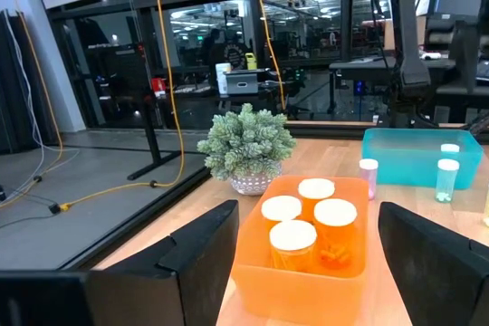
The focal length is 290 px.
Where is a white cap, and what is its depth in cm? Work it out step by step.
Position in the image: (292, 234)
Edge pixels: (270, 235), (316, 235)
Apparent size = 316 - 270 = 46 px
Actual size ~ 4.5 cm
Depth = focal length * actual size / apparent size = 290 * 4.5 / 46 = 28.4 cm
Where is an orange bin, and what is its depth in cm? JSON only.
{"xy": [314, 298], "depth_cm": 24.8}
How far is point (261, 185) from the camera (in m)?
0.487
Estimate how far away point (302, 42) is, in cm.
311.9
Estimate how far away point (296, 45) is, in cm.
312.9
